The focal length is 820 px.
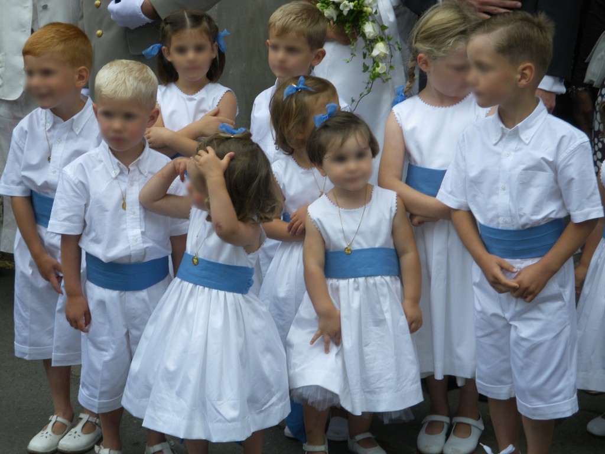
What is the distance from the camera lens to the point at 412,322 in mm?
3215

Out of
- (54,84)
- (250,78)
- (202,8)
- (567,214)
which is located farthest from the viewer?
(250,78)

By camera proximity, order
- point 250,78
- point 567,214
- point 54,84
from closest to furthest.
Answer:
point 567,214 < point 54,84 < point 250,78

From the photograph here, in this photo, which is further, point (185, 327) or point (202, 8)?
point (202, 8)

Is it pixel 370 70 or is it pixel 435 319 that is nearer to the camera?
pixel 435 319

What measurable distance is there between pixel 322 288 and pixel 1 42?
2.73 meters

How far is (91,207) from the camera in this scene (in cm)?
328

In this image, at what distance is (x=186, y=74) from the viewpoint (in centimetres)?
400

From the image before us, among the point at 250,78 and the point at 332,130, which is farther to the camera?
the point at 250,78

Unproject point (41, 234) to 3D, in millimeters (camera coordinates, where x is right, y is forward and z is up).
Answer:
(-1163, 3648, -36)

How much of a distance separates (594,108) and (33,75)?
3.20m

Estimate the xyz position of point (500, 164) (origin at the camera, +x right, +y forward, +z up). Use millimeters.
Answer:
(709, 2934, 223)

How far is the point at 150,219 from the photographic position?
3309mm

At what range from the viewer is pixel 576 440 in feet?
11.8

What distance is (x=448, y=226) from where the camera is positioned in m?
3.37

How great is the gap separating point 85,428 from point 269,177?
57.6 inches

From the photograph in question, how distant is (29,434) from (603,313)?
259 cm

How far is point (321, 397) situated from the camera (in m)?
3.18

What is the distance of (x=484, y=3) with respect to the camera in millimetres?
3713

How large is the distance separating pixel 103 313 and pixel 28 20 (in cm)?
221

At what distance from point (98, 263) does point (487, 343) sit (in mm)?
1570

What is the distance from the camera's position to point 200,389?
9.66 ft

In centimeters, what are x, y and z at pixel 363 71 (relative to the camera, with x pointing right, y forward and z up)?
(30, 404, 77)
